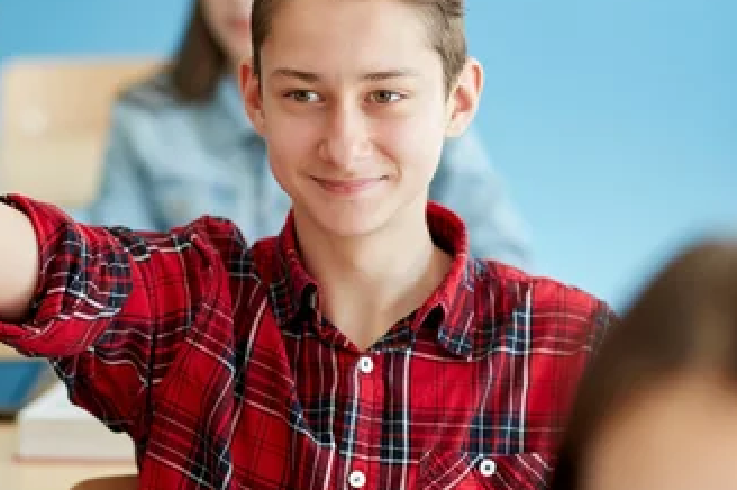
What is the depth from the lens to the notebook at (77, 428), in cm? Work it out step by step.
Edges: (16, 443), (133, 444)
True span parallel to the image plane ≈ 14.5 cm
Span in pixels = √((133 - 16)² + (444 - 443)²) = 117 px
Focal length ≈ 1830 px
Depth = focal length · true span / span in pixels = 1830 · 14.5 / 117 = 226.8 cm
